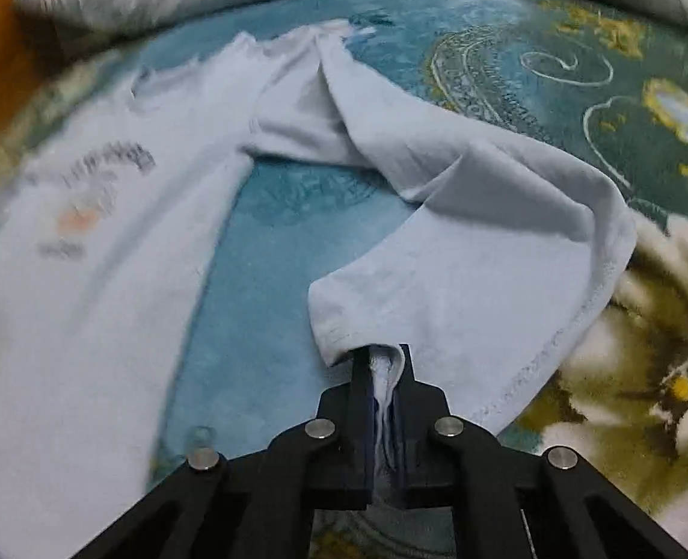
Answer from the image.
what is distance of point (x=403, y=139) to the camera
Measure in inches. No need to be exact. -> Roughly 6 in from the viewpoint.
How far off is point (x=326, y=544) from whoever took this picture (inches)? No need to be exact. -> Estimated at 4 in.
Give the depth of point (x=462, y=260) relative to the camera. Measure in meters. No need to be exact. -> Around 0.14 m.
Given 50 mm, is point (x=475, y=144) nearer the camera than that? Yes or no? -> No.
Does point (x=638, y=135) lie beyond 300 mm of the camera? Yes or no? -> No.
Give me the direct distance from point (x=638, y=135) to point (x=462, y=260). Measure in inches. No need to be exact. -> 6 in or so.
